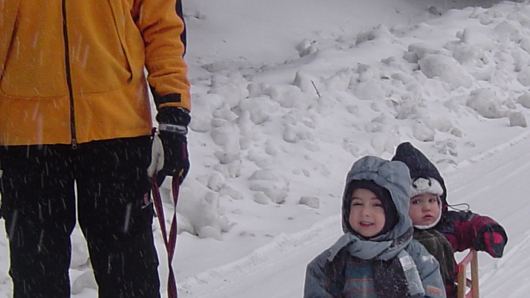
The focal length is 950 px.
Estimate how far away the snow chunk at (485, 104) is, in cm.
753.7
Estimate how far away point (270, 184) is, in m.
5.746
